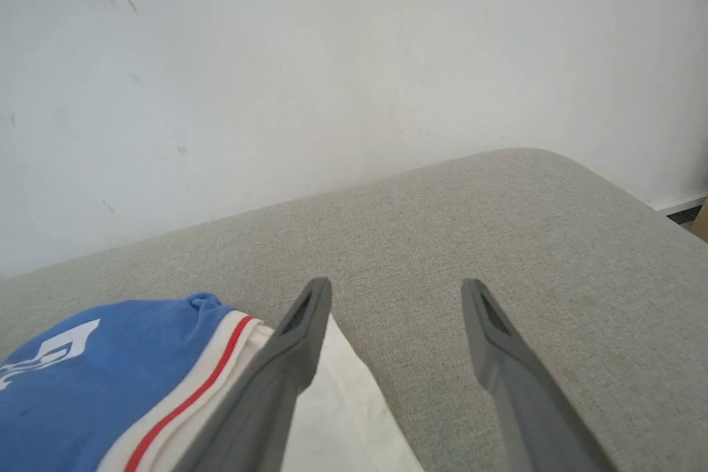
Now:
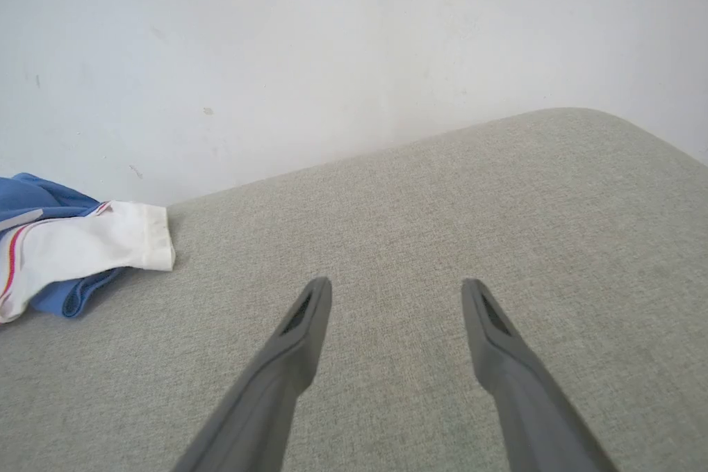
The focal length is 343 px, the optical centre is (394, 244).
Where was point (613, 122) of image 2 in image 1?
[558, 162]
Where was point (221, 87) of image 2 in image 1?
[195, 128]
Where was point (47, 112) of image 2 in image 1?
[21, 150]
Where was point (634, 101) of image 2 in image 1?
[584, 139]
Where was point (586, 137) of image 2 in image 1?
[533, 176]
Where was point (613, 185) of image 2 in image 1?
[553, 220]
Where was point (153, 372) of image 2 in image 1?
hidden
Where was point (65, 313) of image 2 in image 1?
hidden
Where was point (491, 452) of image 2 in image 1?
[430, 471]
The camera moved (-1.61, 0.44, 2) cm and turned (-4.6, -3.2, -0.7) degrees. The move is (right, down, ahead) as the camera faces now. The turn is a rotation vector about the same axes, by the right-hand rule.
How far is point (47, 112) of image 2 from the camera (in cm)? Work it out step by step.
Same point in image 1: (21, 150)
Lens distortion: too large to triangulate
Estimated depth: about 37.1 cm
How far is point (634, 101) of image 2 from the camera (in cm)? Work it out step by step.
Same point in image 1: (584, 139)
Lens distortion: too large to triangulate
Estimated depth: about 49.7 cm
